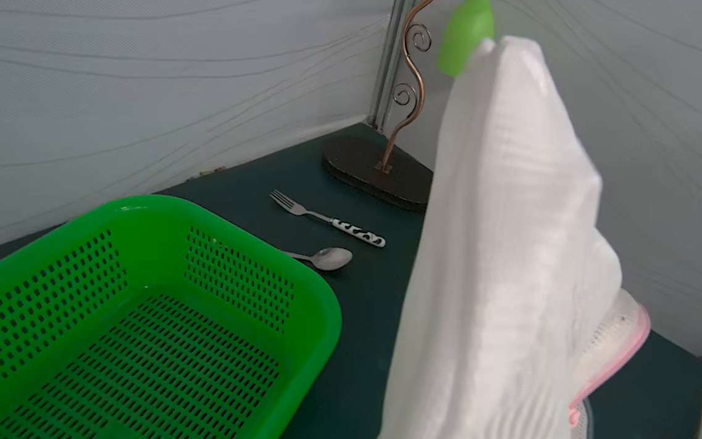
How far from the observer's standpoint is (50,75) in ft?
1.549

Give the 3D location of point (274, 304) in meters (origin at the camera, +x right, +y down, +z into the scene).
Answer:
(-0.078, 0.084, 0.438)

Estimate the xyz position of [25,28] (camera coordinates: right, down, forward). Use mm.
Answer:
(-301, -164, 438)

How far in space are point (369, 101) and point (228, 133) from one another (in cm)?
33.4

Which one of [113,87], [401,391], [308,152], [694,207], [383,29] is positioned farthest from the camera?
[383,29]

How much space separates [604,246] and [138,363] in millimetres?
431

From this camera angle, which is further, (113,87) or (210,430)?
(113,87)

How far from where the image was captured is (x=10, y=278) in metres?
0.354

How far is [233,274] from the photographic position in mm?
449

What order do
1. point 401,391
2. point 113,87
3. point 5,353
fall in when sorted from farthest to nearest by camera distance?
point 113,87 > point 5,353 > point 401,391

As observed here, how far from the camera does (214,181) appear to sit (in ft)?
2.133

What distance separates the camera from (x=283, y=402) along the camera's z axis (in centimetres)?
32.2

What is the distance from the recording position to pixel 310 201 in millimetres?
657

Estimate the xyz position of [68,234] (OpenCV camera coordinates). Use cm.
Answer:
(-24.9, 1.5, 39.5)

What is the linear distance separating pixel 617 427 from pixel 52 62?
0.734 meters

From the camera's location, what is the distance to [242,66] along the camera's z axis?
25.11 inches

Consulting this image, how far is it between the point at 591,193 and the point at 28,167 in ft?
1.896

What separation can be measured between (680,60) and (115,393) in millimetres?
750

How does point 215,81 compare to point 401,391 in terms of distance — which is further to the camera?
point 215,81

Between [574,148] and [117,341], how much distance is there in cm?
45.5

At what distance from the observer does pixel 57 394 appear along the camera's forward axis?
380mm

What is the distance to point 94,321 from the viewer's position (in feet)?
1.413

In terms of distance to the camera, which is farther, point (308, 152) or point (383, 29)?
point (383, 29)
